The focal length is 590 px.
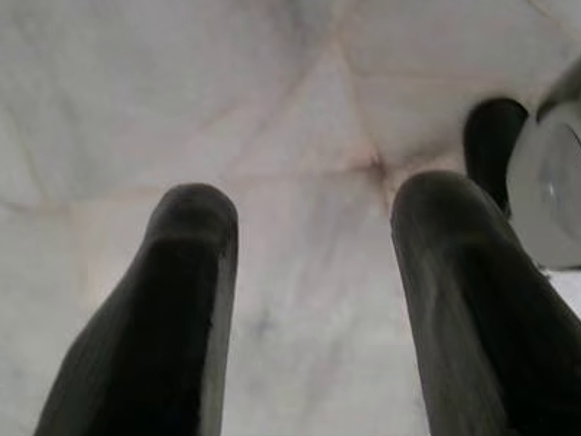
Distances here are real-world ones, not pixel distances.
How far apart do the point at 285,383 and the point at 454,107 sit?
358 mm

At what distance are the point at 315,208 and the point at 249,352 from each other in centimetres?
18.7

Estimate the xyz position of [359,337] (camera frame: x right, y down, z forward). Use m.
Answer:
(0.075, 0.130, 0.659)

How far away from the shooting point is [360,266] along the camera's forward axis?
63.9 centimetres

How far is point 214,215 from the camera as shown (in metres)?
0.089

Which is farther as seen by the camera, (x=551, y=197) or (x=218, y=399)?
(x=551, y=197)

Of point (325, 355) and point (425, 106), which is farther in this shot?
point (325, 355)

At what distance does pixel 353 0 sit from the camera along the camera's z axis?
57.8cm

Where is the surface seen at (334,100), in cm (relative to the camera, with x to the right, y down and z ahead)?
(4.5, -12.1, 60.2)

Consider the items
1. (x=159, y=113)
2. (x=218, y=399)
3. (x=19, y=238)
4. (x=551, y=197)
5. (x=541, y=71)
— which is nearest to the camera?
(x=218, y=399)

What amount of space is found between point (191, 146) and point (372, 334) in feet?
0.932

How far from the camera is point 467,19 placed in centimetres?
56.5

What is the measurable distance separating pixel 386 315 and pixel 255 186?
0.199 meters

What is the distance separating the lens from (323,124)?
0.610 metres

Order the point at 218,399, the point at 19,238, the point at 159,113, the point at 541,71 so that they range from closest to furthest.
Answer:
the point at 218,399 < the point at 541,71 < the point at 159,113 < the point at 19,238

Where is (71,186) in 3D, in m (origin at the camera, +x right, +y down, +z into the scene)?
(-0.252, -0.036, 0.671)

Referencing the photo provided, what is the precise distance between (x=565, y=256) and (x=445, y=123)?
326mm

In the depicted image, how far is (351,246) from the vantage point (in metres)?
0.635

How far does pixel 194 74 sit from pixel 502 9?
316 millimetres

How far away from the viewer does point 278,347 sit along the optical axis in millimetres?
677

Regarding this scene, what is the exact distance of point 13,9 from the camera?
0.632m

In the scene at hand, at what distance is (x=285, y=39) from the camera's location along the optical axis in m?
0.596

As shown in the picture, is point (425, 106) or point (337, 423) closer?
point (425, 106)
